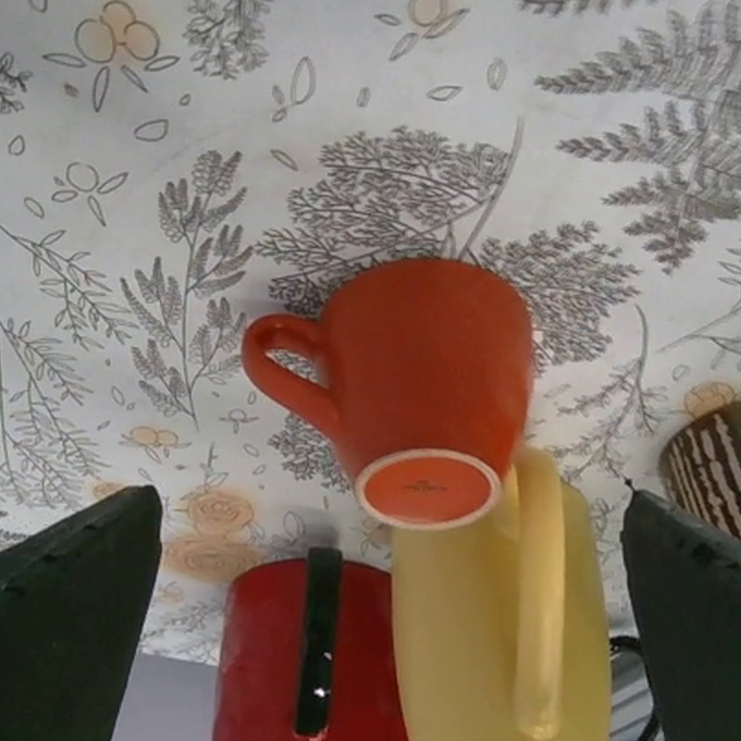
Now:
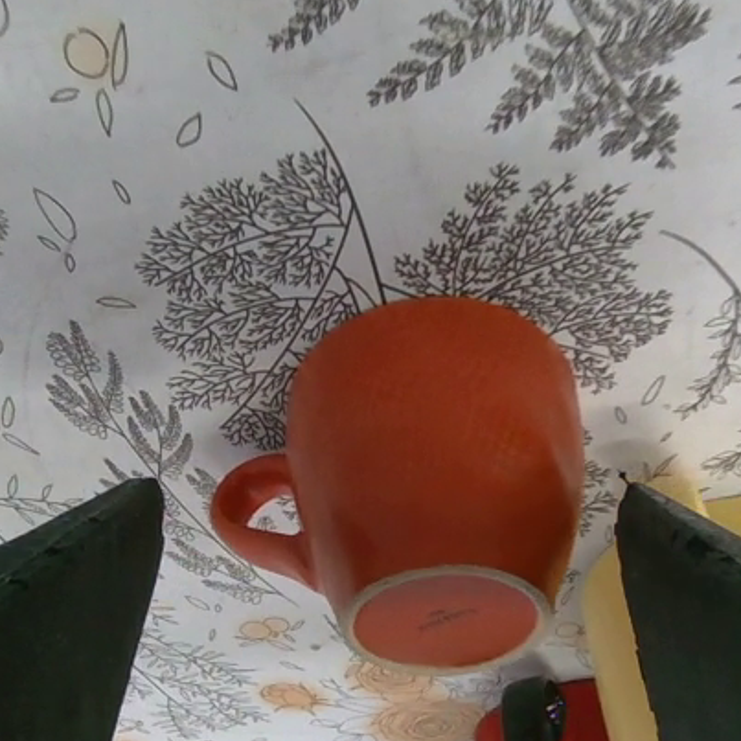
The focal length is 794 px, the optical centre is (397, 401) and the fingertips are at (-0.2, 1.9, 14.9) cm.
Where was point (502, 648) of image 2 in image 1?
[440, 524]
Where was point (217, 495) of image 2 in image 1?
[249, 331]
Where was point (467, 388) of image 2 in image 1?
[505, 350]
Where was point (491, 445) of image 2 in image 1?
[508, 394]
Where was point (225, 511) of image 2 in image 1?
[257, 346]
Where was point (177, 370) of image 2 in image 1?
[281, 226]
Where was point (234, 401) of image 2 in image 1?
[300, 267]
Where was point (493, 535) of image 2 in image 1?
[494, 453]
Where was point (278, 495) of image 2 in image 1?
[298, 352]
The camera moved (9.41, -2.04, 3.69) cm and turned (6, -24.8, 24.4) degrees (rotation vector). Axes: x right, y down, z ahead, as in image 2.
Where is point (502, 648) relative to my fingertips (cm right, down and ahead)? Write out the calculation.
Match in image 1: (440, 524)
Lens distortion: small
Corrected for the turn = (440, 524) rotated by (-6, 24.8, -24.4) degrees = (890, 519)
Parallax in x = 890 - 502 = 388 px
Pixels from centre = 890 - 397 = 493 px
Depth = (focal length * move right - pixels from centre * move ahead) / parallax = (794 * 9.41 - 493 * 3.69) / 388 = (7471.54 - 1819.17) / 388 = 5652.37 / 388 = 14.6 cm
Right of the camera = (x - centre x) * depth / focal length = (502 - 397) * 14.6 / 794 = 1.9 cm
Down from the camera = (y - centre y) * depth / focal length = (648 - 401) * 14.6 / 794 = 4.5 cm
From the fingertips = (right, down, depth) - fingertips = (1.9, 4.5, 14.6) - (-0.2, 1.9, 14.9) = (2.1, 2.6, -0.3) cm
If I closed now, would that point be between the fingertips? maybe
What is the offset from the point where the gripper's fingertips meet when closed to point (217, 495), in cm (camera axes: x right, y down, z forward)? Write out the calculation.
Match in image 1: (249, 331)
Lens distortion: small
Corrected for the turn = (249, 331) rotated by (-6, 24.8, -24.4) degrees = (590, 407)
Parallax in x = 590 - 217 = 373 px
Pixels from centre = 590 - 397 = 193 px
Depth = (focal length * move right - pixels from centre * move ahead) / parallax = (794 * 9.41 - 193 * 3.69) / 373 = (7471.54 - 712.17) / 373 = 6759.37 / 373 = 18.1 cm
Right of the camera = (x - centre x) * depth / focal length = (217 - 397) * 18.1 / 794 = -4.1 cm
Down from the camera = (y - centre y) * depth / focal length = (495 - 401) * 18.1 / 794 = 2.1 cm
From the fingertips = (right, down, depth) - fingertips = (-4.1, 2.1, 18.1) - (-0.2, 1.9, 14.9) = (-3.9, 0.2, 3.2) cm
If I closed now, would that point be between the fingertips? no
